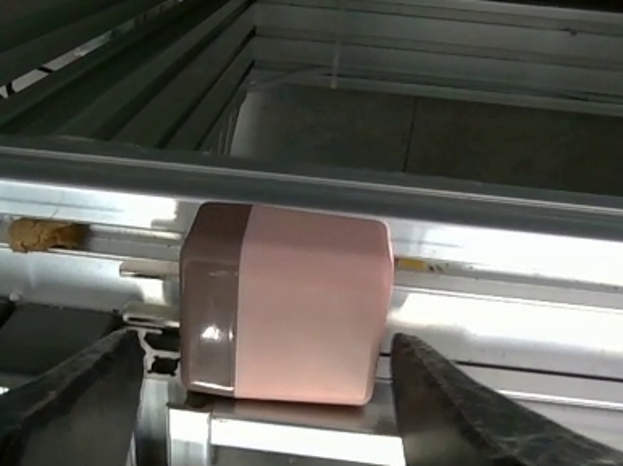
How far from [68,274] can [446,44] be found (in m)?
0.457

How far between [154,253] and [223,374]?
0.038 m

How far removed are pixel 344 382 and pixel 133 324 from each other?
2.41 inches

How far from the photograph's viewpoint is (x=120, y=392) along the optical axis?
4.74 inches

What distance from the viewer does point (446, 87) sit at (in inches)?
22.18

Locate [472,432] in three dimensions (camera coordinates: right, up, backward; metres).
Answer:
(0.021, -0.026, -0.082)

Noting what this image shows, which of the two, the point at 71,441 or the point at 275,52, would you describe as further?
the point at 275,52

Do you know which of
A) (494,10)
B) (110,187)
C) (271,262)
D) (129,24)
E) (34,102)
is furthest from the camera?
(494,10)

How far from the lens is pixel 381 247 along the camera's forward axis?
0.136 metres

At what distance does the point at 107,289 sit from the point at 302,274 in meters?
0.062

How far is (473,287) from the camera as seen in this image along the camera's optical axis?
15.9 cm

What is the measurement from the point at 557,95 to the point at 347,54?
0.604 feet

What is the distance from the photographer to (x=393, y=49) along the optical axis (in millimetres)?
554

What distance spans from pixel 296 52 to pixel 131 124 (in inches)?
13.04

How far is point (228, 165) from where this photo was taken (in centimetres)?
16.7

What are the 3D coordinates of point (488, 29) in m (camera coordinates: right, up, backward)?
(0.147, 0.169, -0.541)

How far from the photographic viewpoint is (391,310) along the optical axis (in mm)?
161

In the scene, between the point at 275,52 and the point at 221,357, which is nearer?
the point at 221,357

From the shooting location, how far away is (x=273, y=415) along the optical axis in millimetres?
144

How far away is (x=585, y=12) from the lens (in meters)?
0.528

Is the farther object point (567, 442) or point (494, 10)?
point (494, 10)

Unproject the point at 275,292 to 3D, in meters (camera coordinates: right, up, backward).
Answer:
(-0.008, -0.012, -0.131)

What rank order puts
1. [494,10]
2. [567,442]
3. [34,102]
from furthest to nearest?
[494,10]
[34,102]
[567,442]
